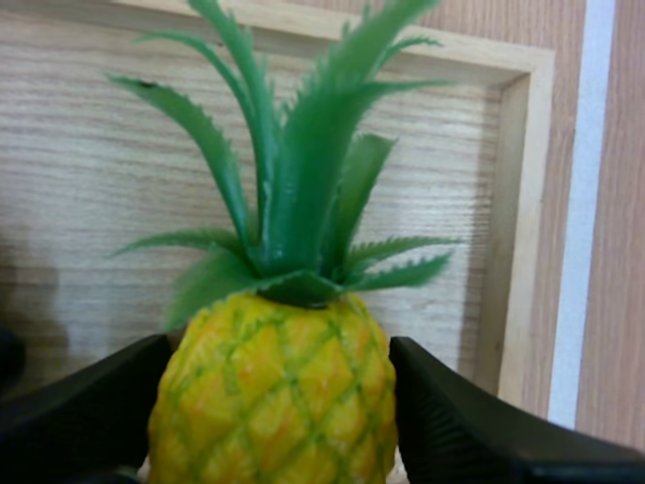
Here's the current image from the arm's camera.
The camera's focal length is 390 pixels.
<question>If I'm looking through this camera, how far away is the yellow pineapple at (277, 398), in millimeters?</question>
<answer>Around 70 millimeters.</answer>
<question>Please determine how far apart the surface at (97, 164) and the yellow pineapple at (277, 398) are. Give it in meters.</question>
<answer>Around 0.094 meters, point to point.</answer>
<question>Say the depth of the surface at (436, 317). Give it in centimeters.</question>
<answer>13.5 centimeters, roughly.</answer>
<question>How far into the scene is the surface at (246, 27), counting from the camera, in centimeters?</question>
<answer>About 10.6 centimeters.</answer>
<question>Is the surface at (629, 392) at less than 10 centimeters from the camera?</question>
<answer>no</answer>
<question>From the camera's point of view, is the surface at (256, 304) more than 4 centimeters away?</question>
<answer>yes</answer>
